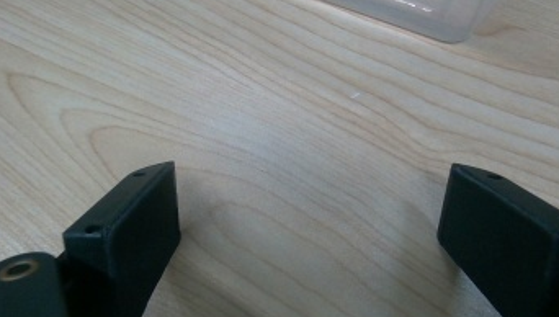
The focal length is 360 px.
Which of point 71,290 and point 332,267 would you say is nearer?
point 71,290

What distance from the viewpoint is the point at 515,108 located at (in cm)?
12.9

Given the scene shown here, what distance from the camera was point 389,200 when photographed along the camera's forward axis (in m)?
0.11

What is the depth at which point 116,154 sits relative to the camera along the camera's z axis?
0.12 meters

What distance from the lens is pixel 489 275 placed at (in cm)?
7.8

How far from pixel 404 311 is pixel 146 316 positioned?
0.07 metres

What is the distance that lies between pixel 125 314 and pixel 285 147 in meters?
0.07

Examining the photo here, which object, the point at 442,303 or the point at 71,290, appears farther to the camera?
the point at 442,303

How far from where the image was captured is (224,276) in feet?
0.34

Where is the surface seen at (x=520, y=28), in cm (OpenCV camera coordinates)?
(9.9, -5.4, 14.8)

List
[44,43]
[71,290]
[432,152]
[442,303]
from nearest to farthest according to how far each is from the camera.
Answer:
[71,290] < [442,303] < [432,152] < [44,43]

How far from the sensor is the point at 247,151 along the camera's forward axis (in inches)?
4.83

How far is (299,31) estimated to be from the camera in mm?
148

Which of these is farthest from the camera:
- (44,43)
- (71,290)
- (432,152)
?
(44,43)

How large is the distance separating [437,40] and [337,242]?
0.10 meters

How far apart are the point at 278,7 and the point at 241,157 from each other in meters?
0.07

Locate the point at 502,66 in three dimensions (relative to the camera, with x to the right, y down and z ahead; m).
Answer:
(0.086, -0.036, 0.138)

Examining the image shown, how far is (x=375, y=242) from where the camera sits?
0.353ft

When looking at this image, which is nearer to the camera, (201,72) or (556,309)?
(556,309)

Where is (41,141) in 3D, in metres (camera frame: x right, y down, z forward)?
(-0.085, -0.006, 0.125)

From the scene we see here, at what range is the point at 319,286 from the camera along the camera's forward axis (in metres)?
0.10

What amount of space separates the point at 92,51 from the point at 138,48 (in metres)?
0.02

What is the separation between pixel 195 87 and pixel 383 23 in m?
0.08
